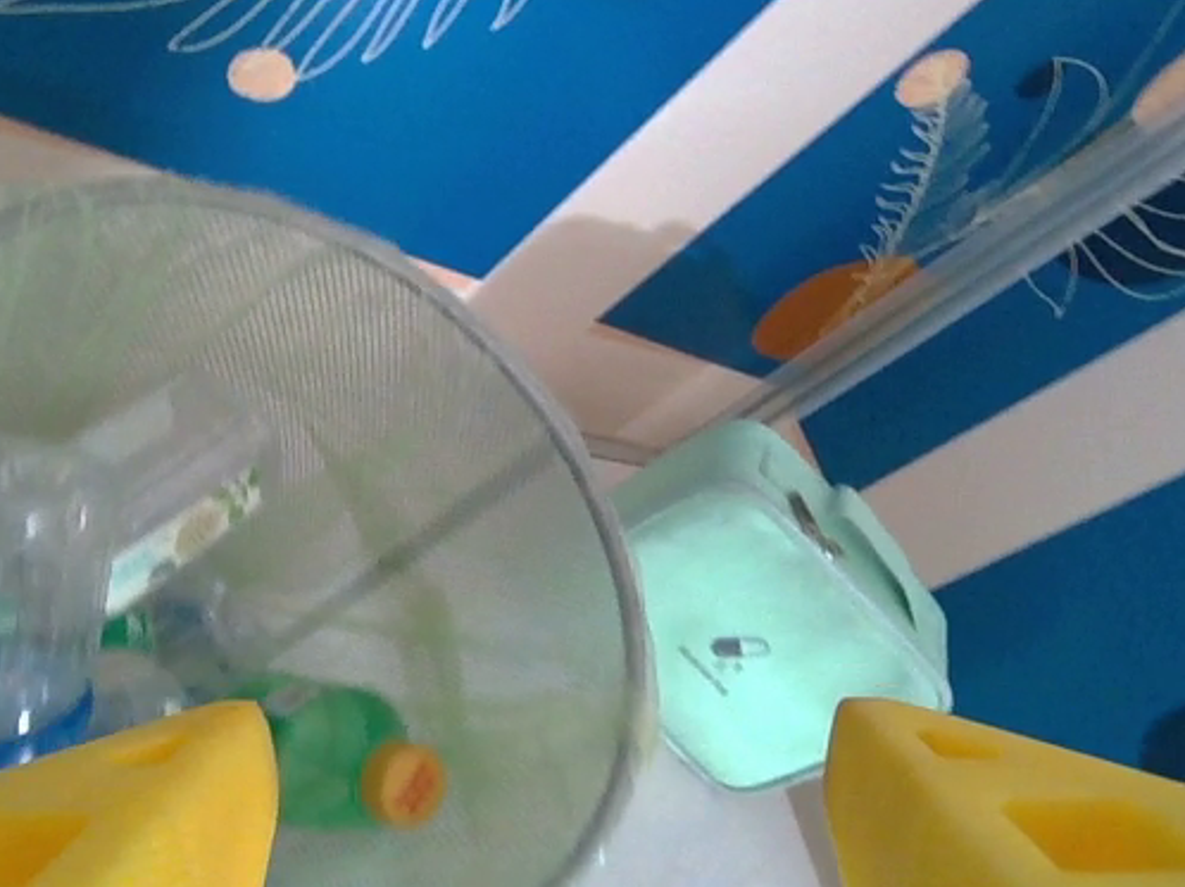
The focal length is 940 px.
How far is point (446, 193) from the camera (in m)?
0.61
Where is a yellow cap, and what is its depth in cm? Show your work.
Position in the image: (403, 771)
Endpoints: (362, 784), (446, 784)
Size in pixels = 446 - 362 = 84 px
Physical size ≈ 3.1 cm
Depth = focal length × physical size / size in pixels = 940 × 3.1 / 84 = 34.7 cm
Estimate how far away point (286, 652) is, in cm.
49.2
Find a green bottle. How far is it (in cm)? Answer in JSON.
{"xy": [350, 764], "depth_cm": 37.4}
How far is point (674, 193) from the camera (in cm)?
67.2
